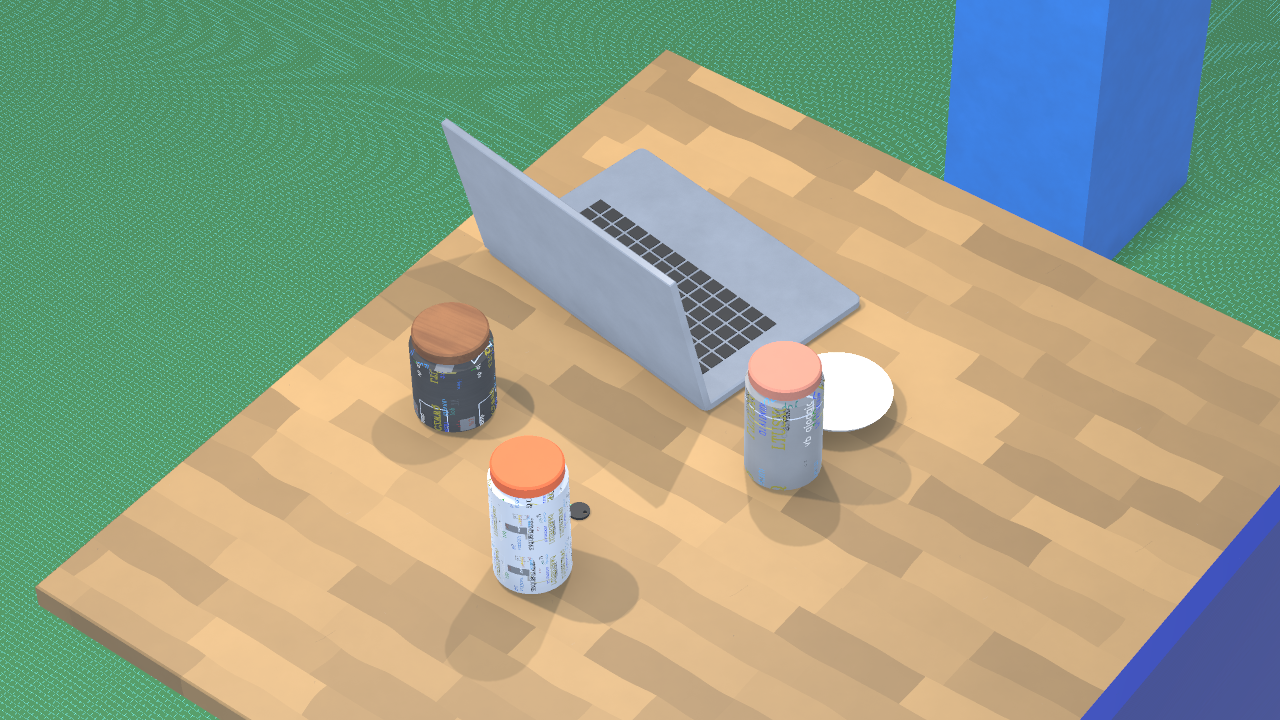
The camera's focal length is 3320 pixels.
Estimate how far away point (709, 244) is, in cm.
346.4
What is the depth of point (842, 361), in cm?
333.3
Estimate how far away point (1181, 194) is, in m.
4.80
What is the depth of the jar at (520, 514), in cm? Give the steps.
Physical span: about 7.4 cm
Opposite edges: (490, 516), (569, 513)
Apparent span = sqrt((569 - 490)^2 + (516 - 513)^2) = 79 px
Depth = focal length * physical span / apparent span = 3320 * 7.4 / 79 = 311.0 cm
